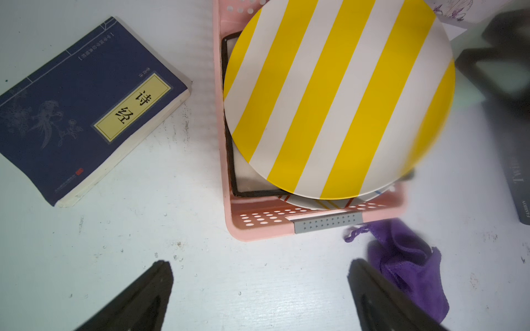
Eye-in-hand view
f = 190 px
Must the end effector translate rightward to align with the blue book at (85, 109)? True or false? false
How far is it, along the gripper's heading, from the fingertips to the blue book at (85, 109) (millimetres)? About 158 millimetres.
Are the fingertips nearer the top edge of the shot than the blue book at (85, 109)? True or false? False.
